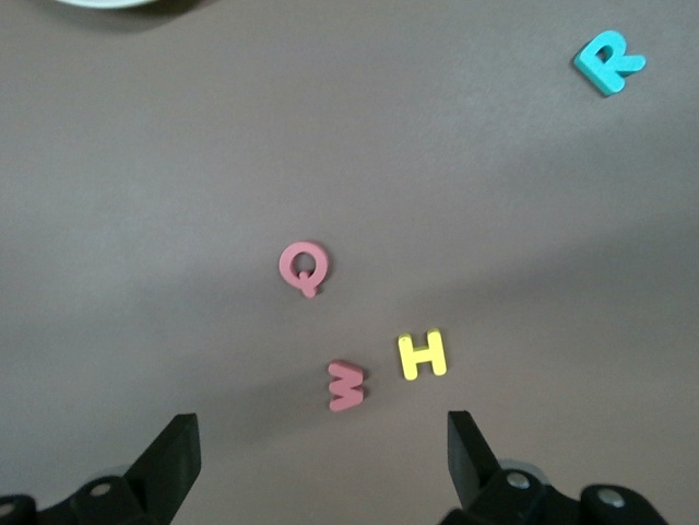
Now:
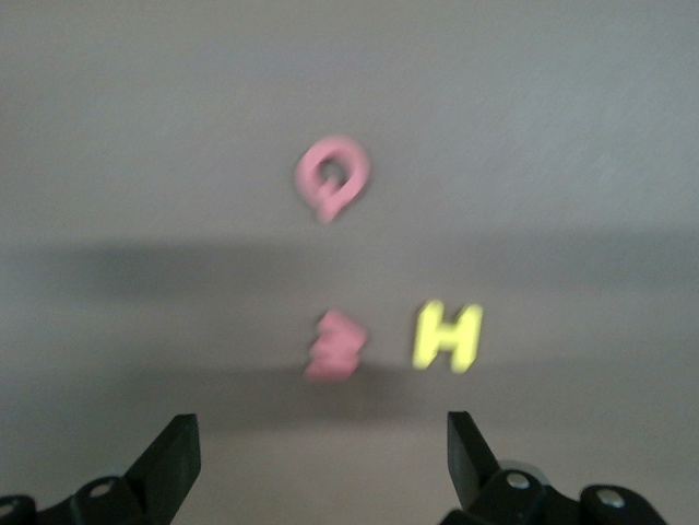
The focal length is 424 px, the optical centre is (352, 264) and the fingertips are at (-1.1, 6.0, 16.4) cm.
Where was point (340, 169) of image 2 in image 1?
[309, 259]
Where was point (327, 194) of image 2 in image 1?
[305, 278]
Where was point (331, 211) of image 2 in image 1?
[312, 289]
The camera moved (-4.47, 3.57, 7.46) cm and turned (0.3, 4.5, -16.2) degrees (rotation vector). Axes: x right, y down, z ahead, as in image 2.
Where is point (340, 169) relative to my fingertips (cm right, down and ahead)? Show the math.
In image 1: (309, 259)
Lens distortion: small
Corrected for the turn = (309, 259) rotated by (-0.3, -4.5, 16.2) degrees = (278, 245)
Disparity in y = 245 − 169 = 76 px
Pixels from centre = 245 − 264 = -19 px
Depth = (focal length × move down − pixels from centre × move ahead) / disparity = (424 × 3.57 − (-19) × 7.46) / 76 = (1513.68 − (-141.74)) / 76 = 1655.42 / 76 = 21.8 cm
Right of the camera = (x − centre x) × depth / focal length = (340 − 352) × 21.8 / 424 = -0.6 cm
Down from the camera = (y − centre y) × depth / focal length = (169 − 264) × 21.8 / 424 = -4.9 cm
From the fingertips = (right, down, depth) − fingertips = (-0.6, -4.9, 21.8) − (-1.1, 6.0, 16.4) = (0.5, -10.9, 5.4) cm
Between the fingers? no
